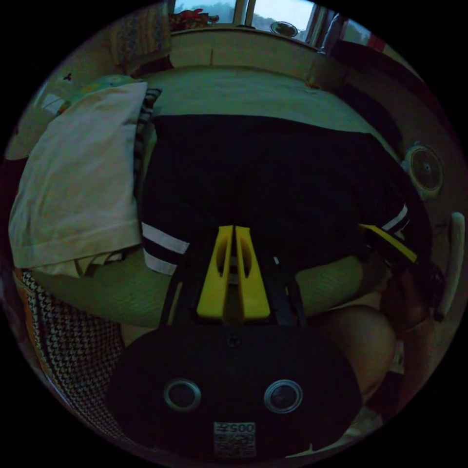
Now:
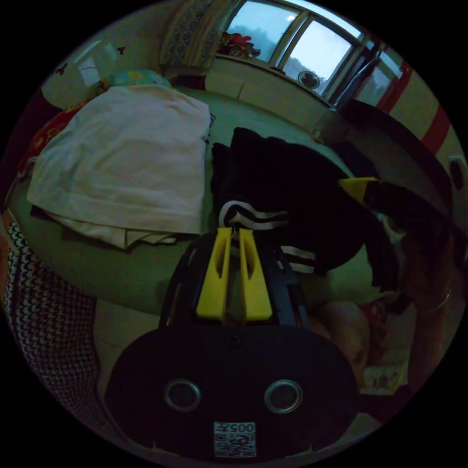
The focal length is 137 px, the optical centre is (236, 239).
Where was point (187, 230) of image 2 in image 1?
[118, 245]
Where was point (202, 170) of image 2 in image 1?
[125, 163]
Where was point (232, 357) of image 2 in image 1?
on the gripper
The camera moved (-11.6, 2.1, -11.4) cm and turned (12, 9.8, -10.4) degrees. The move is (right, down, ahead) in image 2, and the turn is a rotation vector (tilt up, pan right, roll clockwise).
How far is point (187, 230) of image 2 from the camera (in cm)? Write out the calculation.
In image 1: (118, 245)
Lens distortion: too large to triangulate
Estimated depth ≈ 24.2 cm
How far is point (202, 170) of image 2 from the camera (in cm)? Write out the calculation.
In image 1: (125, 163)
Lens distortion: too large to triangulate
Estimated depth ≈ 27.4 cm
